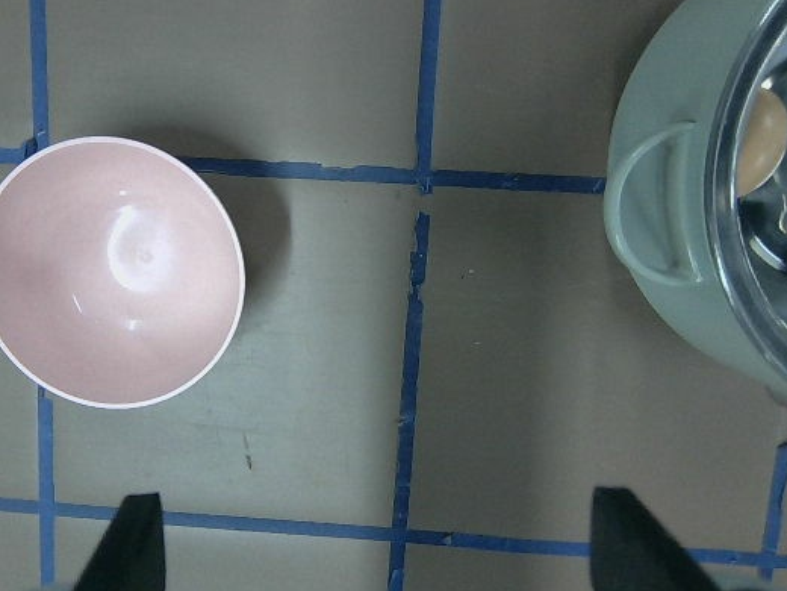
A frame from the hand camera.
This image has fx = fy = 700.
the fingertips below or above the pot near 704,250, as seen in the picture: below
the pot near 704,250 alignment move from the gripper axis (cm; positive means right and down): (15.2, -4.4)
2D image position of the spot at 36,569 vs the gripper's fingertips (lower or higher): lower
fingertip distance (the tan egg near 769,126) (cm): 30.4
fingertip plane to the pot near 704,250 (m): 0.147
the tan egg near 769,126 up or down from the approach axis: up
